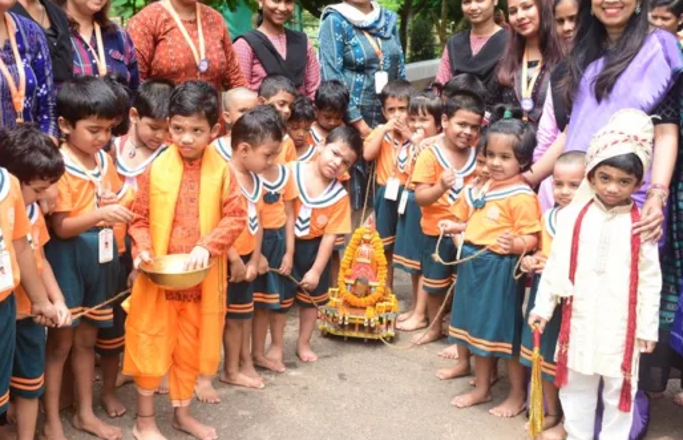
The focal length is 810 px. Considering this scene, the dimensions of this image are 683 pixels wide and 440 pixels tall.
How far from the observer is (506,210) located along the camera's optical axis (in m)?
4.03

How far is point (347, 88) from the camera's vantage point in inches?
222

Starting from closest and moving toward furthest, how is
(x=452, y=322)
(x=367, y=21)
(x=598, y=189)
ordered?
(x=598, y=189), (x=452, y=322), (x=367, y=21)

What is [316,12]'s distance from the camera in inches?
484

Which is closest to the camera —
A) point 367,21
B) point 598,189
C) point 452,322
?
point 598,189

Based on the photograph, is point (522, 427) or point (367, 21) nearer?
point (522, 427)

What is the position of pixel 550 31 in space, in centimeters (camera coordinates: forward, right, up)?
(485, 125, 113)

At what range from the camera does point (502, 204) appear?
4.03 m

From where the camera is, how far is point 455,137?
185 inches

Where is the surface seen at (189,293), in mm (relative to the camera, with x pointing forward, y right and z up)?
(3587, -674, -324)

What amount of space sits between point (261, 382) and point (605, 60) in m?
2.38

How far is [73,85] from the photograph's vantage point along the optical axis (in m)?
3.47

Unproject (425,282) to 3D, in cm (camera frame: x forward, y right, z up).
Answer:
(506, 53, -39)

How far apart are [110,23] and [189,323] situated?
1809mm

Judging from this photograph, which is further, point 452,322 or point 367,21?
point 367,21

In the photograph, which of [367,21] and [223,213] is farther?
[367,21]

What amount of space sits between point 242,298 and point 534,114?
201 cm

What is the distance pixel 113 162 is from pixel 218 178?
0.61 metres

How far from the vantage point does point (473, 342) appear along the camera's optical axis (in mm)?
4107

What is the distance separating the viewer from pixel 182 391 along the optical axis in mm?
3704

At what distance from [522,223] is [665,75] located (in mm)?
948

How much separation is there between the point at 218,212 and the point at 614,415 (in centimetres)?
197

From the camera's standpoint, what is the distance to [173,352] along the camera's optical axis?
12.0 ft
